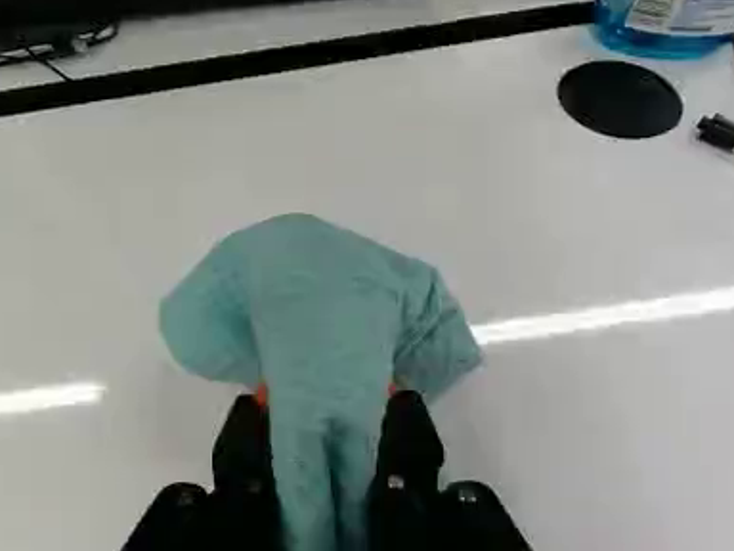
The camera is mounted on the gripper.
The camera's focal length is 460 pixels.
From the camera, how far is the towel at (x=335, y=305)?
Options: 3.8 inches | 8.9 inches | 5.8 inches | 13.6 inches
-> 5.8 inches
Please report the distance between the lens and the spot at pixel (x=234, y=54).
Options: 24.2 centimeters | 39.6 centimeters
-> 39.6 centimeters
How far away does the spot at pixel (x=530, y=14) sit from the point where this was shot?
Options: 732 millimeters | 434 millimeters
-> 434 millimeters
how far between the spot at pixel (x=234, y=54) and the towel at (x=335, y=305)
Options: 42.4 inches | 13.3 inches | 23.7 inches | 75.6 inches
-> 13.3 inches
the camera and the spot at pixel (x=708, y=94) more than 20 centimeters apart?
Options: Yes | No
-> Yes
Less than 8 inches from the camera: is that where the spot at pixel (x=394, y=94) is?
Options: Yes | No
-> No
